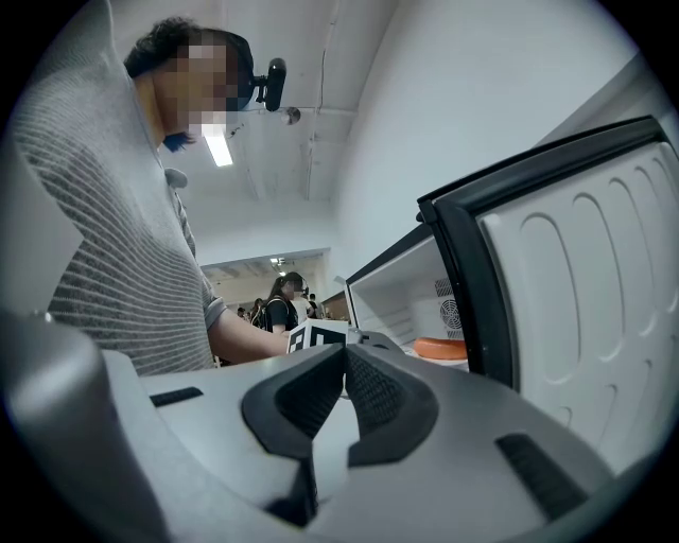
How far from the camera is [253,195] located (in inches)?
106.14

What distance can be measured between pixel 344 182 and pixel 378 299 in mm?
2270

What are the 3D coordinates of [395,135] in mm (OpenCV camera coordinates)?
(433, -1072, 1046)

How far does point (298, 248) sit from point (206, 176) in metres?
2.010

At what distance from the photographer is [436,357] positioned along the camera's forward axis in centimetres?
30.5

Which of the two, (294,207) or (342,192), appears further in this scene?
(294,207)

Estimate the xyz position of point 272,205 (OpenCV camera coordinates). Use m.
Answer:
(-1.338, -1.194, 2.828)

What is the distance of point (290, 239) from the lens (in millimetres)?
2821

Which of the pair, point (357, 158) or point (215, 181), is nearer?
point (357, 158)

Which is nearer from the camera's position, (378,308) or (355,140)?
(378,308)

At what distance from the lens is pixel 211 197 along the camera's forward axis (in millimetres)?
2408

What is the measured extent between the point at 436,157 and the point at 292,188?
265.3 centimetres

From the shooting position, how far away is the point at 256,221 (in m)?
2.704

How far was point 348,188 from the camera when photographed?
2.176m

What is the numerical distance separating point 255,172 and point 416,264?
279.7 cm

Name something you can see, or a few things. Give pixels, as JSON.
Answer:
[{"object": "plate", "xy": [452, 362]}, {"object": "door", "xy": [573, 265]}]

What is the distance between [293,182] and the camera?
2.669 m

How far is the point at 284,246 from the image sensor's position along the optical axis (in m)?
2.777
